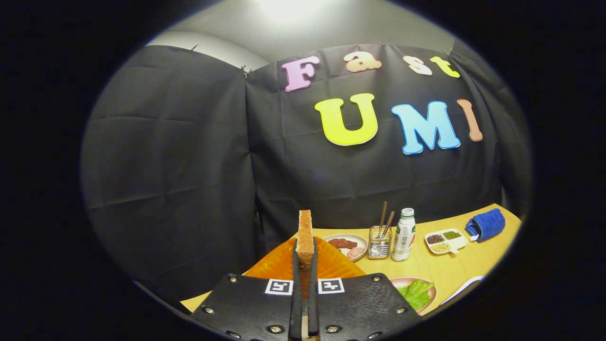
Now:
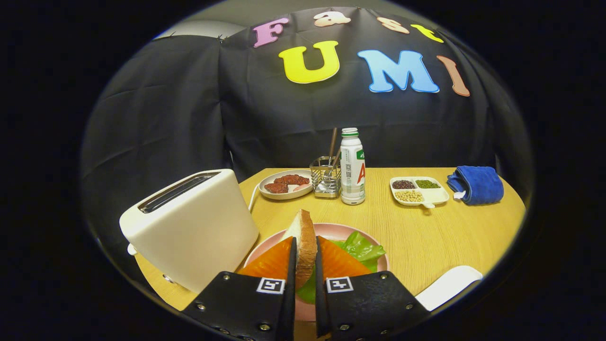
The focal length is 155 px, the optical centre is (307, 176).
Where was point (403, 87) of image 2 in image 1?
[431, 146]
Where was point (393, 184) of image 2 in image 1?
[427, 240]
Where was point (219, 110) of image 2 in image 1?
[250, 162]
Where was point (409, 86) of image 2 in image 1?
[436, 145]
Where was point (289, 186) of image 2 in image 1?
[342, 250]
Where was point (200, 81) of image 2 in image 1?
[229, 126]
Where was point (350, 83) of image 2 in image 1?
[386, 145]
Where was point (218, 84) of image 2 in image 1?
[248, 130]
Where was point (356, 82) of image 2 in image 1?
[391, 144]
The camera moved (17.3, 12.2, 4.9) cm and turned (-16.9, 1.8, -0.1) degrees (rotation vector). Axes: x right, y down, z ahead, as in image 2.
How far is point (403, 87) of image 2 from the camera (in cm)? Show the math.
In image 1: (431, 146)
Lens distortion: too large to triangulate
Depth ~ 48.2 cm
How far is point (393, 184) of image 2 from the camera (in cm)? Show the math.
In image 1: (427, 240)
Lens distortion: too large to triangulate
Depth ~ 41.5 cm
